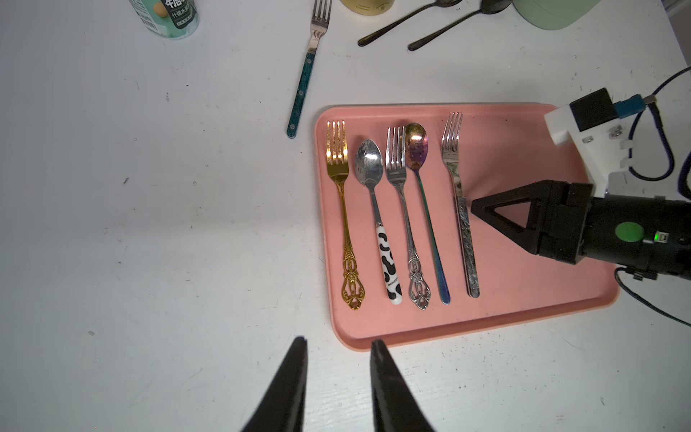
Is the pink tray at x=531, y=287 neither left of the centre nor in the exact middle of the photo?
Yes
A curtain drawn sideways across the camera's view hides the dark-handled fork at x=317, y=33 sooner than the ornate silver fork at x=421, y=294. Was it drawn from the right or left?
Left
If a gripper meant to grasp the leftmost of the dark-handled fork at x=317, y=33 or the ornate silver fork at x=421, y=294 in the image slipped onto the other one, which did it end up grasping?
The ornate silver fork
